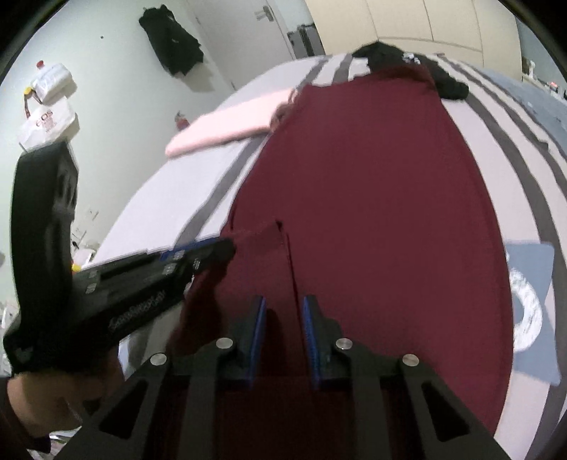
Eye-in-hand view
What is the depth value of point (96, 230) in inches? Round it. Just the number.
45
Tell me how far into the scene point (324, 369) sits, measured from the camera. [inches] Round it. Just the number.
3
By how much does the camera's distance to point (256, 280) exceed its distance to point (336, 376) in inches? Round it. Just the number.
4
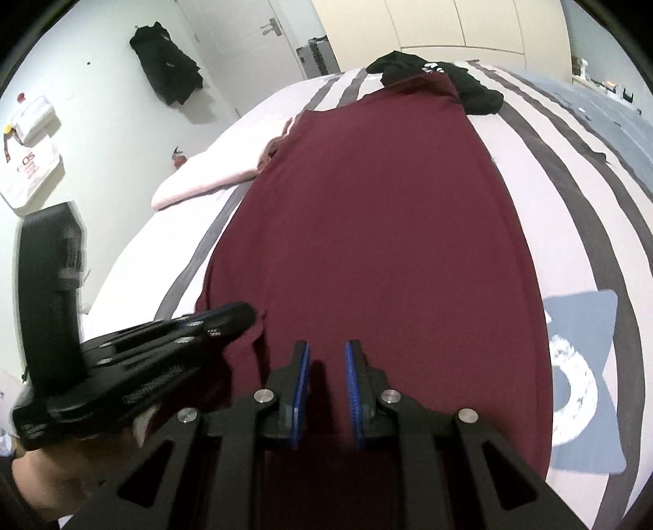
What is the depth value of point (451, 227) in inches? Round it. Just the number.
6
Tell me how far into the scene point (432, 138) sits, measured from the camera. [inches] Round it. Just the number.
9
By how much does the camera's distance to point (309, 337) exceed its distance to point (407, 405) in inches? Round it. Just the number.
3
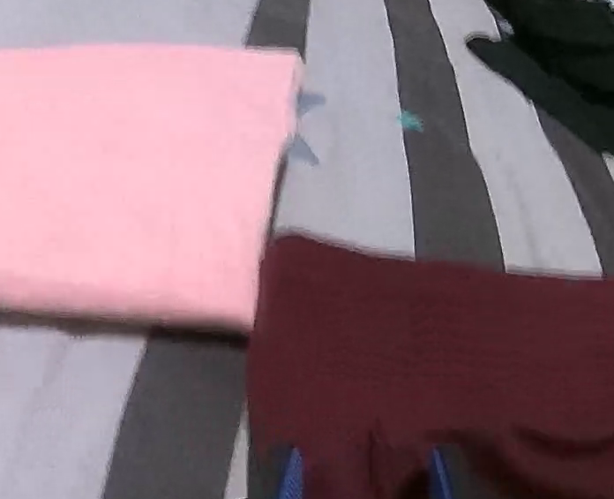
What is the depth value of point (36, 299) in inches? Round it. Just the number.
7
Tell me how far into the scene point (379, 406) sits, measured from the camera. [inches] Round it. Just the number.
7
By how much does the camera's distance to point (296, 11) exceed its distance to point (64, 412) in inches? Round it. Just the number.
9
